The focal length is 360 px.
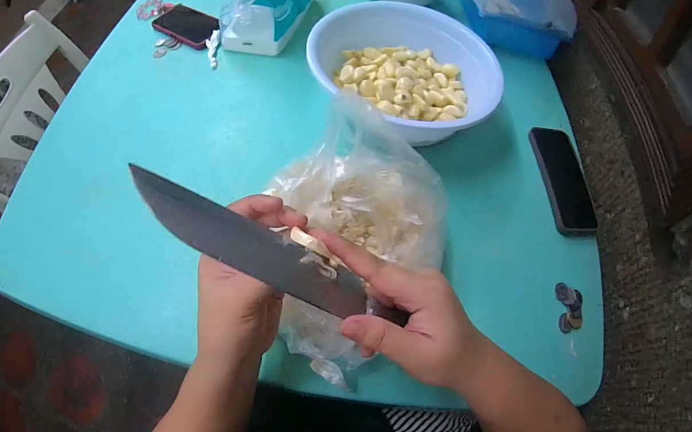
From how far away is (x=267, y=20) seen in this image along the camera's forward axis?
1.532 ft

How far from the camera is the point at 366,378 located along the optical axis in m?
0.33

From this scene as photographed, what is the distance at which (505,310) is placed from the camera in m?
0.37

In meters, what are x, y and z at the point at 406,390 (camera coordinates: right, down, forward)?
(0.068, 0.173, 0.324)

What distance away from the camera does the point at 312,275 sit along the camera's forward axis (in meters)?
0.20

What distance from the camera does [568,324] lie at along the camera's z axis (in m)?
0.36

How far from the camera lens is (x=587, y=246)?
1.333 feet

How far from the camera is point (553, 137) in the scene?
482 mm

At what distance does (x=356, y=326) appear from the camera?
20.3 centimetres

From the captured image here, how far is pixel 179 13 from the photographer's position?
22.32 inches
